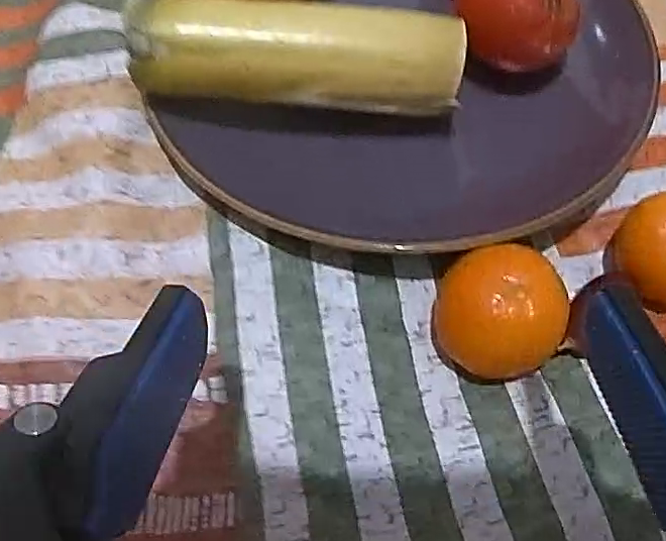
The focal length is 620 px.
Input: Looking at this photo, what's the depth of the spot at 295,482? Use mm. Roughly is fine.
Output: 157 mm
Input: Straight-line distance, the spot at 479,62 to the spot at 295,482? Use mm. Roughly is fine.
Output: 160 mm
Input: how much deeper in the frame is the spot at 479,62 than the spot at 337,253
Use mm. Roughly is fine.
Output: 29 mm
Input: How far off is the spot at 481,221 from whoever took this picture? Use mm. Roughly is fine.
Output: 175 mm
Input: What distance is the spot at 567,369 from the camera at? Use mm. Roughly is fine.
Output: 170 mm
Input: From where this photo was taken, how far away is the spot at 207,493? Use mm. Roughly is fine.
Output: 157 mm
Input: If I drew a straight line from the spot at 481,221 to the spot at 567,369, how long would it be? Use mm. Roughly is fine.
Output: 51 mm
